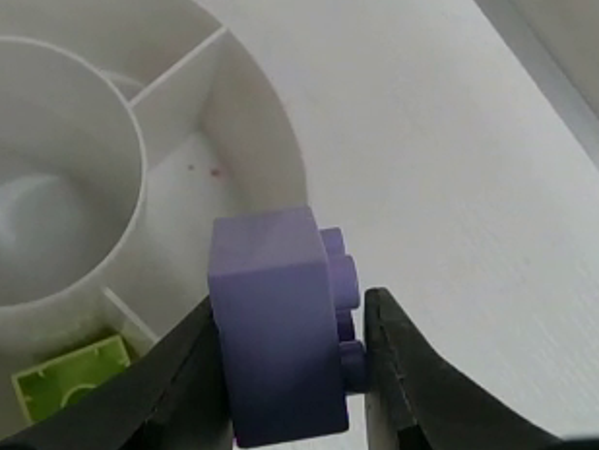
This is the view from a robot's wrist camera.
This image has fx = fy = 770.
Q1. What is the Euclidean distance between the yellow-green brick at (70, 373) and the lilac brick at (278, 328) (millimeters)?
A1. 116 mm.

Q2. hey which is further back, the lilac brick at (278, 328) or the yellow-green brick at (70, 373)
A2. The yellow-green brick.

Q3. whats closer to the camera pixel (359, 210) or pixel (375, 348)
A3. Pixel (375, 348).

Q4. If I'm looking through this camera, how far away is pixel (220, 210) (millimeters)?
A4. 284 mm.

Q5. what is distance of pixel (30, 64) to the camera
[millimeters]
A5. 181 mm.

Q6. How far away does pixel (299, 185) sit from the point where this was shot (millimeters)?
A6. 212 mm.

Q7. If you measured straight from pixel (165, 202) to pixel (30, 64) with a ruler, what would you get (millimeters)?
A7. 106 mm.

